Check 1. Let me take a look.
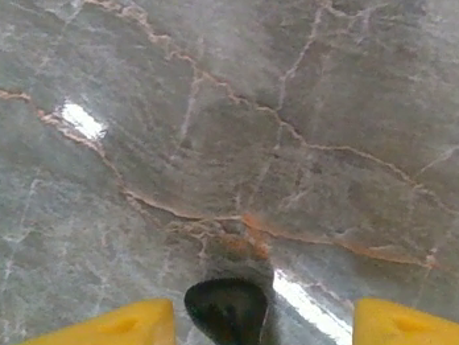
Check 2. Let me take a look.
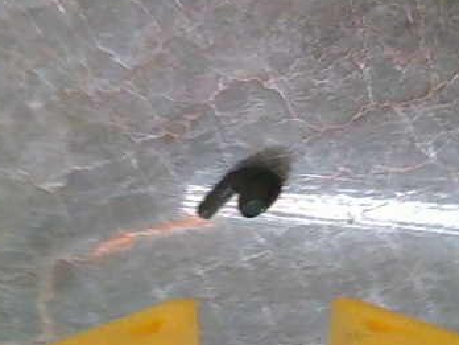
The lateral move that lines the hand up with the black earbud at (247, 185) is 5 mm left.
